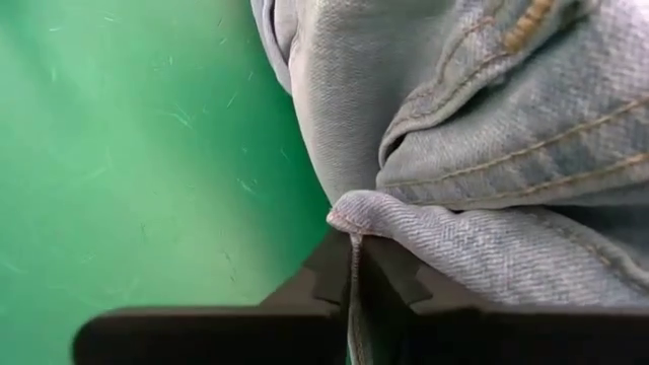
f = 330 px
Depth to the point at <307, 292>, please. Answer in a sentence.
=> It's roughly 6.1 centimetres from the lens.
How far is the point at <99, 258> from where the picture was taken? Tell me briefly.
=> 13.8 centimetres, roughly.
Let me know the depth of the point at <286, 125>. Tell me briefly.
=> Roughly 20.1 centimetres from the viewpoint.
